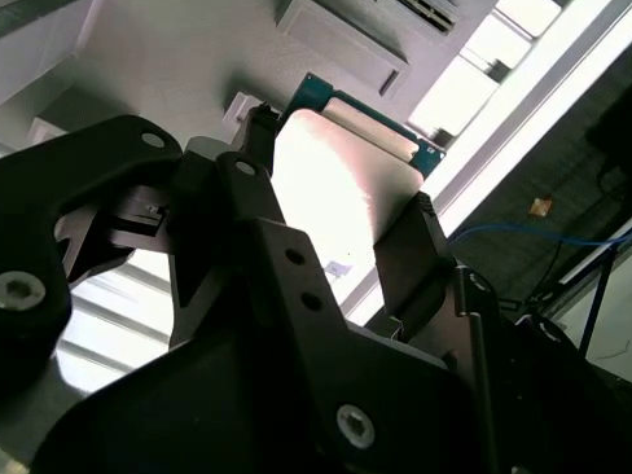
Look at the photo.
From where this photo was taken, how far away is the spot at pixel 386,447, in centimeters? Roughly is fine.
7 cm.

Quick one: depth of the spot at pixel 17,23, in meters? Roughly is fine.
Around 0.15 m.

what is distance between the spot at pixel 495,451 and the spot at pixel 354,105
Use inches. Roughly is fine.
About 4 in.

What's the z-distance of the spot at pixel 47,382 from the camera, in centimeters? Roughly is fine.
The spot at pixel 47,382 sits about 6 cm away.

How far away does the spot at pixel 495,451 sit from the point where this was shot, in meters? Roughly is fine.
I'd estimate 0.07 m.

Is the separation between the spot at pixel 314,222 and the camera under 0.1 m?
no

